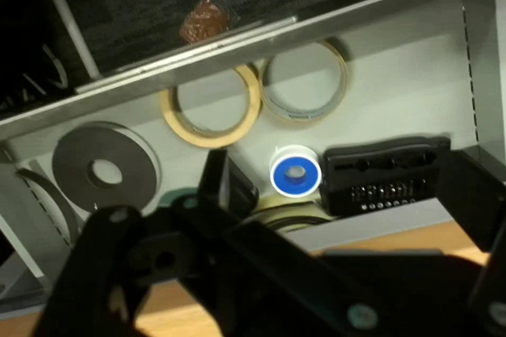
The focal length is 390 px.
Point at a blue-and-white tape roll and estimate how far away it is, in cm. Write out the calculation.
Position in the image: (295, 167)
Endpoints: (295, 144), (295, 197)
Size in the image = 197 - 144 = 53 px
Physical size ≈ 5.7 cm
Depth = focal length × physical size / size in the image = 390 × 5.7 / 53 = 41.9 cm
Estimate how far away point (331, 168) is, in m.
0.406
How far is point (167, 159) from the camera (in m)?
0.424
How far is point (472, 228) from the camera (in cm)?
13.1
